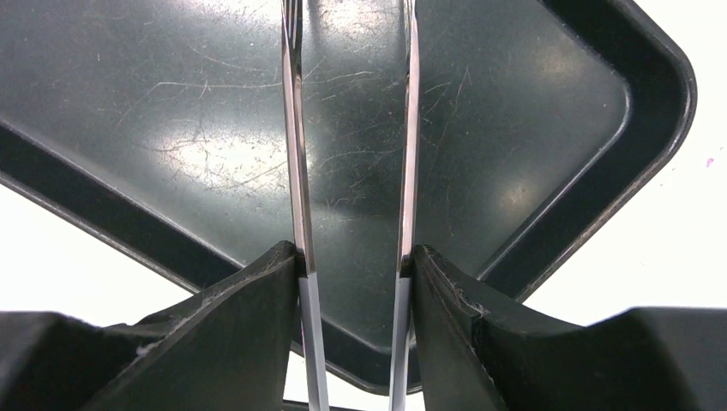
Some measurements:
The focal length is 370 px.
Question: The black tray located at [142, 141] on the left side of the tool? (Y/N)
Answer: Y

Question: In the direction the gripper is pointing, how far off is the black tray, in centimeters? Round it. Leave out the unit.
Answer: 7

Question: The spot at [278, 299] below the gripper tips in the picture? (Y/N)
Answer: Y

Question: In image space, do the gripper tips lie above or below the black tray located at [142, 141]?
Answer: below

